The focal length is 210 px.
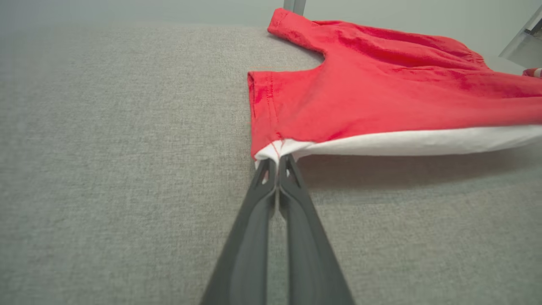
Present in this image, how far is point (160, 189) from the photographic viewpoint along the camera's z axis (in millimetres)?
128

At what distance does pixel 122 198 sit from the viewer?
0.400 ft

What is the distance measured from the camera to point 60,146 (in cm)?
13.8

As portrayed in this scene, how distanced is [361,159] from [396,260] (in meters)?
0.07

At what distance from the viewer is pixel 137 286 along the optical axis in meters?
0.10

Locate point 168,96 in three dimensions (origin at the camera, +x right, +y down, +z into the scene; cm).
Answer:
(-9.3, -4.3, 18.2)

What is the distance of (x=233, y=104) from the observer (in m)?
0.18

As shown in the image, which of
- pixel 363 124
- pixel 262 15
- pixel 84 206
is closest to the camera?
pixel 84 206

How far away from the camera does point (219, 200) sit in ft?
0.43

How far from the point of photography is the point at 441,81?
0.24 m

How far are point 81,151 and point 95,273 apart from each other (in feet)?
0.27

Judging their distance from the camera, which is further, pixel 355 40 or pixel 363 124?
pixel 355 40

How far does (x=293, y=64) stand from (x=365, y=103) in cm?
10.0

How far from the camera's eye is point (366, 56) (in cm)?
27.3

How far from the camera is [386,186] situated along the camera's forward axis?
0.15 metres

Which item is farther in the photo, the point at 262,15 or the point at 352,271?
the point at 262,15

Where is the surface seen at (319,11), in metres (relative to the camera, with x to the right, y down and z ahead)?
(0.144, -0.417, 0.641)

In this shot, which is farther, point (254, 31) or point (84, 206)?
point (254, 31)

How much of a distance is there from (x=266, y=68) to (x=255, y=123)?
0.09 meters

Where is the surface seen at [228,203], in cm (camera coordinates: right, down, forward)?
(-2.8, 3.7, 12.9)

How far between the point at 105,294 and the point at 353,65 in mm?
283

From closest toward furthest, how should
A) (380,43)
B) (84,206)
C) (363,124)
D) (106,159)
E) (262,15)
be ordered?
(84,206) < (106,159) < (363,124) < (380,43) < (262,15)

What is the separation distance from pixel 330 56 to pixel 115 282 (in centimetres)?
27.5
